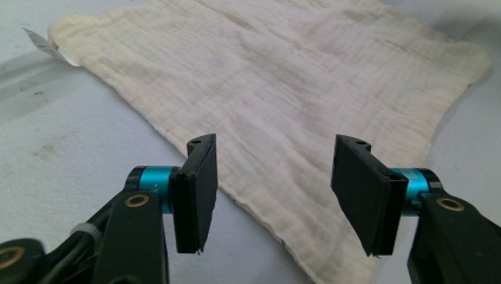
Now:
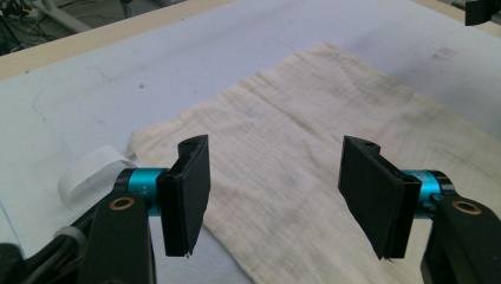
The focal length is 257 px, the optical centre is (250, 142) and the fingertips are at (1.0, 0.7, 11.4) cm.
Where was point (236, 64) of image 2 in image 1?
out of view
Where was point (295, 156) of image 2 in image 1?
[227, 45]
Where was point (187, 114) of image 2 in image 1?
[117, 13]
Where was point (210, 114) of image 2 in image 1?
[143, 14]
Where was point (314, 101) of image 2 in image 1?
[255, 4]
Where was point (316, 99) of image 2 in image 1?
[257, 4]
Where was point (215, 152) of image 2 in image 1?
[143, 43]
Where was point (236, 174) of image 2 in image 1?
[163, 60]
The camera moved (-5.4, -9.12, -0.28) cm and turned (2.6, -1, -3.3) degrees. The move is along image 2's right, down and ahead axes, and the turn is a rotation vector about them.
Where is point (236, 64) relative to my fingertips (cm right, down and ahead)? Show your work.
In image 1: out of view, so can't triangulate
Depth ~ 31.8 cm
Right of the camera = (x - centre x) * depth / focal length = (236 - 250) * 31.8 / 257 = -1.7 cm
Down from the camera = (y - centre y) * depth / focal length = (64 - 142) * 31.8 / 257 = -9.7 cm
Offset = (right, down, depth) - fingertips = (-1.7, -9.7, 31.8) - (1.0, 0.7, 11.4) = (-2.7, -10.4, 20.4) cm
Between the fingers? no
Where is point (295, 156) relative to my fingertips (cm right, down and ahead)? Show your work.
In image 1: (227, 45)
Lens distortion: small
Corrected for the turn = (227, 45) rotated by (-2.6, 1, 3.3) degrees = (237, 57)
Disparity in y = 57 - 156 = -99 px
Pixels from centre = 57 - 142 = -85 px
Depth = (focal length * move down - pixels from centre * move ahead) / disparity = (257 * (-9.12) - (-85) * (-0.28)) / (-99) = (-2343.84 - 23.8) / (-99) = -2367.64 / (-99) = 23.9 cm
Right of the camera = (x - centre x) * depth / focal length = (295 - 250) * 23.9 / 257 = 4.2 cm
Down from the camera = (y - centre y) * depth / focal length = (156 - 142) * 23.9 / 257 = 1.3 cm
Offset = (right, down, depth) - fingertips = (4.2, 1.3, 23.9) - (1.0, 0.7, 11.4) = (3.2, 0.6, 12.5) cm
Between the fingers? no
